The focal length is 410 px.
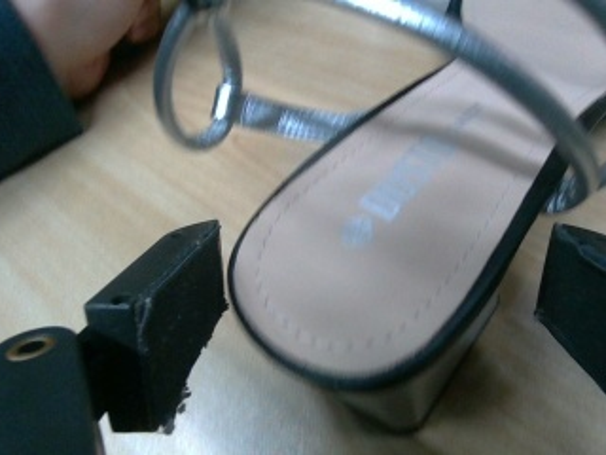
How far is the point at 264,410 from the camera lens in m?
0.121

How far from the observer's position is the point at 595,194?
132mm

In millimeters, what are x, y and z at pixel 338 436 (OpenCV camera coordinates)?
(10, 57, 112)

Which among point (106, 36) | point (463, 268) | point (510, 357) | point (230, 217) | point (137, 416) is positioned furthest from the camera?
point (106, 36)

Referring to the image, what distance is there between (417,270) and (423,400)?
34 mm

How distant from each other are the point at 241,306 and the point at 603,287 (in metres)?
0.068

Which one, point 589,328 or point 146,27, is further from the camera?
point 146,27

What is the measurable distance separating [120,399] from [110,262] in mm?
109

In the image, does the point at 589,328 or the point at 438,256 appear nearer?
the point at 589,328

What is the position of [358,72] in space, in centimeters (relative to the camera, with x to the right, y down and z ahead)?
(2.7, -7.4, 19.5)

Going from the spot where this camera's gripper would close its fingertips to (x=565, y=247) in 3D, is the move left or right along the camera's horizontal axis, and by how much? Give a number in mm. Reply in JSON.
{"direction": "right", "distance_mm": 34}

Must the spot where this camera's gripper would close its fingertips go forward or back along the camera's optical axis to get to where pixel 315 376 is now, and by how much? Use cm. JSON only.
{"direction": "back", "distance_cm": 2.7}

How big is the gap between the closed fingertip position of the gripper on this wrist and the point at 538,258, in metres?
0.058

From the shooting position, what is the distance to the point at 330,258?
100 mm

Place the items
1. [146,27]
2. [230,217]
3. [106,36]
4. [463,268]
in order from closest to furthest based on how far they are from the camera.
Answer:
1. [463,268]
2. [230,217]
3. [106,36]
4. [146,27]

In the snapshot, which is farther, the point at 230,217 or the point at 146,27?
the point at 146,27

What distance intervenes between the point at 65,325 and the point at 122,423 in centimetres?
10.2

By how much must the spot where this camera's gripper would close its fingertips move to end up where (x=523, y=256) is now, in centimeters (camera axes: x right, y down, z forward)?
(5.2, 0.3, 1.6)

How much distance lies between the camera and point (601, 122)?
148 millimetres

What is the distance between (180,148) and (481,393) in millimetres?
158

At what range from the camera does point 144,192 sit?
18.4 centimetres

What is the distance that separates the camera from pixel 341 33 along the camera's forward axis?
8.48 inches

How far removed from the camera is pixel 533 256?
0.126 m

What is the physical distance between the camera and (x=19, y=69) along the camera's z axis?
0.188m

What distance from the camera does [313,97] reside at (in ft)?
0.631

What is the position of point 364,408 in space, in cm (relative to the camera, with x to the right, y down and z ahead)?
(1.7, 4.9, 11.0)

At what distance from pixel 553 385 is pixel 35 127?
234 mm
